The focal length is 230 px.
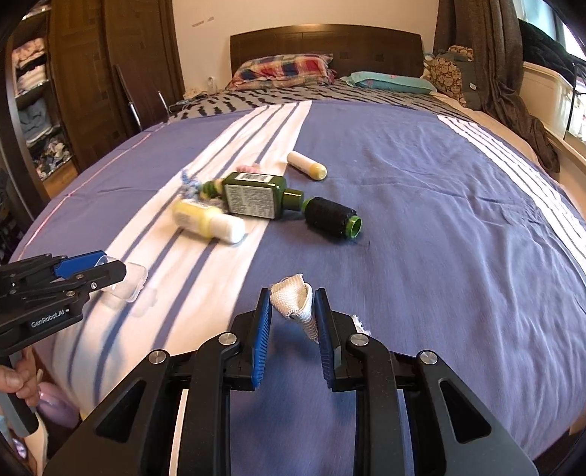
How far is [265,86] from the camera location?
4.010ft

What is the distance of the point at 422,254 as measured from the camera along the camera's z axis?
0.570 ft

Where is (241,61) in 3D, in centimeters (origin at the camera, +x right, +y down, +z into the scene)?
(-40.5, -140.6, 142.3)

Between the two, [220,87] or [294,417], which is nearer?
[294,417]

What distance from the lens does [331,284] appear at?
16.3 cm

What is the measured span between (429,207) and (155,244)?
0.31m

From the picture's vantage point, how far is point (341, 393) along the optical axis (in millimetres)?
106

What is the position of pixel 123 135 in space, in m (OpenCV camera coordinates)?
(-1.216, -0.743, 1.219)

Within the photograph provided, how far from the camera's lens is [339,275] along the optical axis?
0.555 feet

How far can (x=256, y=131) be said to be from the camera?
0.49 meters

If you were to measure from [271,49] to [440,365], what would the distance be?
1.97 metres

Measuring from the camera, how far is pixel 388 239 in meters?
0.19

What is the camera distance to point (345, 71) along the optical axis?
136.8 cm

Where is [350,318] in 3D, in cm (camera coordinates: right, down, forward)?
(2.4, 3.3, 9.0)

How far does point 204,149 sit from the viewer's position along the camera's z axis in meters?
0.44

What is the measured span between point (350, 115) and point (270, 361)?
0.60m

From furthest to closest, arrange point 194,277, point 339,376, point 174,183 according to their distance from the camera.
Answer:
point 174,183 → point 194,277 → point 339,376

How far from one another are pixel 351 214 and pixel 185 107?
5.709 ft

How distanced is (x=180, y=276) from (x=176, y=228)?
0.08m

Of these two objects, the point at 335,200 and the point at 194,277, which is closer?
the point at 194,277

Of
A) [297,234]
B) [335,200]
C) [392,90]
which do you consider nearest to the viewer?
[297,234]

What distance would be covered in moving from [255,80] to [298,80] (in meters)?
0.28

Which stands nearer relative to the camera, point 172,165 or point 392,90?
point 172,165
